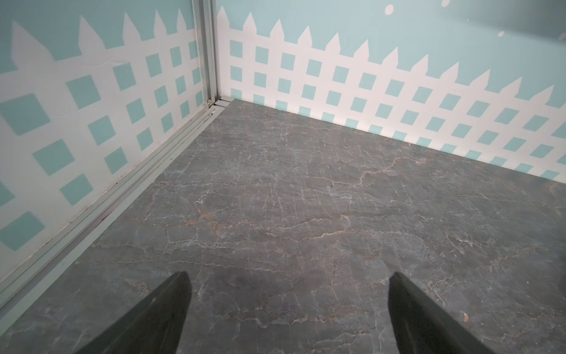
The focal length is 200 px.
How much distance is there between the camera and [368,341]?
18.1 cm

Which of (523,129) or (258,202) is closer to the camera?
(258,202)

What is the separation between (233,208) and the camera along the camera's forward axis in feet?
0.85

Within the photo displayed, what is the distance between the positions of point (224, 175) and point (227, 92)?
301mm

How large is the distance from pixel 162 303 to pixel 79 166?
28.2cm

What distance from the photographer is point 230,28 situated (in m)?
0.42

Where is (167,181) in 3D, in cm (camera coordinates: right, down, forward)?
(-15.5, 0.6, 27.3)

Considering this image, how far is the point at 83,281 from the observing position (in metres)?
0.18

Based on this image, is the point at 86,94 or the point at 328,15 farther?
the point at 328,15

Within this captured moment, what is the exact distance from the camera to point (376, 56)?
0.40 meters

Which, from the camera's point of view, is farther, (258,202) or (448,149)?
(448,149)

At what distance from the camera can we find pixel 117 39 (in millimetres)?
264

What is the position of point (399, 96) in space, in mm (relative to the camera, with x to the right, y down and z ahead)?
(260, -168, 433)

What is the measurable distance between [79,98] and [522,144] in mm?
809

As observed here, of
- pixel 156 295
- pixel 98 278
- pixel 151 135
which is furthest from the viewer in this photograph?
pixel 151 135

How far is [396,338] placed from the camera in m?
0.08

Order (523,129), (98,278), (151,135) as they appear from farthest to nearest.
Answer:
1. (523,129)
2. (151,135)
3. (98,278)

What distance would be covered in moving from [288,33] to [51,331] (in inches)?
19.58

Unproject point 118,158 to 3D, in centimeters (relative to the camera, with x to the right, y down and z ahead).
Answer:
(-25.3, -2.7, 31.3)

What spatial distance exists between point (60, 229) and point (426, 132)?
2.211 feet

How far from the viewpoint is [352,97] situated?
17.93 inches

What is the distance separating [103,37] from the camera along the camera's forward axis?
248 millimetres

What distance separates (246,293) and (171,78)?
377 millimetres
